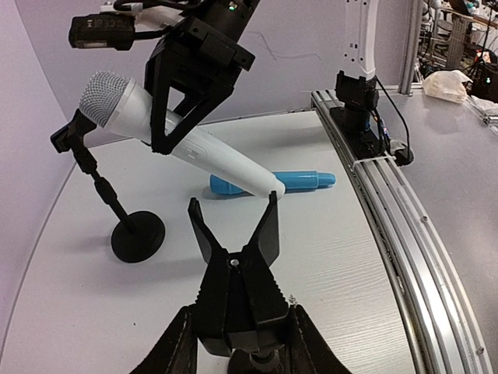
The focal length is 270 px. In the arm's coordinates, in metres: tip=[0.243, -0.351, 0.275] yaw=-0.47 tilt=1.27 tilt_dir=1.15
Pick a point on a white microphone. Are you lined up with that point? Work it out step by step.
White microphone: at (114, 101)
Going straight down, the gripper lands at: (240, 319)
Error right in the image: about -0.091 m
Error up in the image: about 0.141 m
Image right, in the arm's axes = (cos(yaw), sin(yaw)) = (cos(-0.47), sin(-0.47)) = (0.892, -0.453)
Image up, in the arm's axes = (-sin(yaw), cos(yaw)) = (0.453, 0.892)
Move = error right * image right + error up * image up = -0.091 * (0.892, -0.453) + 0.141 * (0.453, 0.892) = (-0.017, 0.167) m
New position = tip + move = (0.243, -0.351) + (-0.017, 0.167) = (0.226, -0.184) m
Distance to move = sqrt((-0.017)^2 + 0.167^2) = 0.168 m
Lined up (within 0.02 m)? 0.168 >= 0.02, so no
